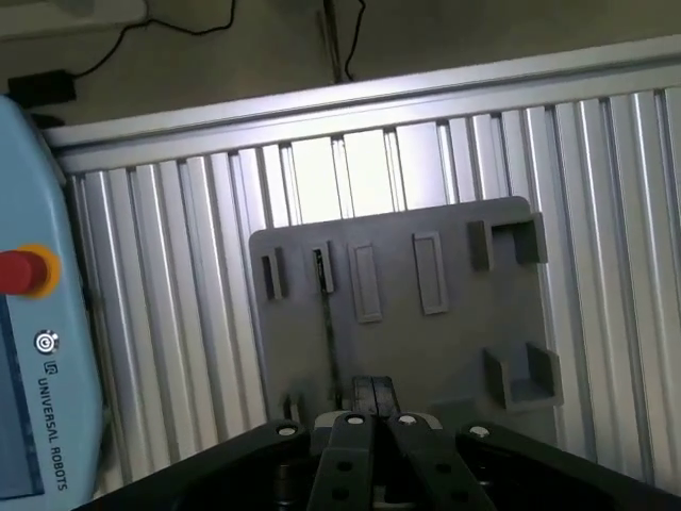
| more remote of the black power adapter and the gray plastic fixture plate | The black power adapter |
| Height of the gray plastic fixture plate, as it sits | 1.8 inches |
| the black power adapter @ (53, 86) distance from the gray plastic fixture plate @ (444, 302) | 54.2 inches |
